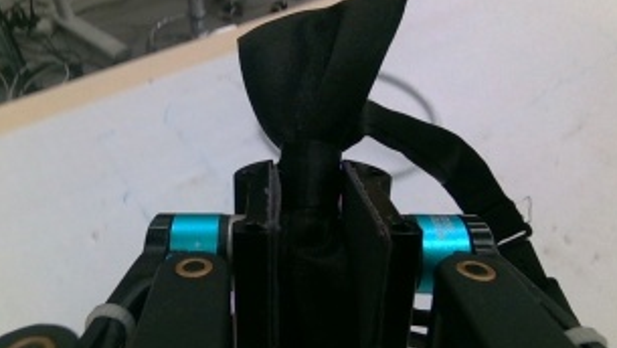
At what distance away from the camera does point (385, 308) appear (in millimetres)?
76

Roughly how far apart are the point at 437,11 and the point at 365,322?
18.69 inches

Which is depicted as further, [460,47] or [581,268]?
[460,47]

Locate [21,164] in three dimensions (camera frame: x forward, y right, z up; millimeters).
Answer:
(293, -205, 7)

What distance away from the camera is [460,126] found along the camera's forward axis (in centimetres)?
35.0

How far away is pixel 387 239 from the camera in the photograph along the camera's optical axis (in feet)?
0.242

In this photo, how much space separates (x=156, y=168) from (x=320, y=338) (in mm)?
245

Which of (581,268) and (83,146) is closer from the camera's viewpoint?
(581,268)

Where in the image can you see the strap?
(442, 156)

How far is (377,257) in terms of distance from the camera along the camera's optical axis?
76 mm

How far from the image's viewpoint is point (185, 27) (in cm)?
166.8

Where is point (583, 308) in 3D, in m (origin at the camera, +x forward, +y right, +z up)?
(0.247, 0.145, -0.072)

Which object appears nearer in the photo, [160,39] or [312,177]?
[312,177]

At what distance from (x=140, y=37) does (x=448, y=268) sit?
1.792 metres

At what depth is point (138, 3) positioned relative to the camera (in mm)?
1854

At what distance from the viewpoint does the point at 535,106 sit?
1.232ft

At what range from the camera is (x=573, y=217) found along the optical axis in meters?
0.292

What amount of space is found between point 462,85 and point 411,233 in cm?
34.7
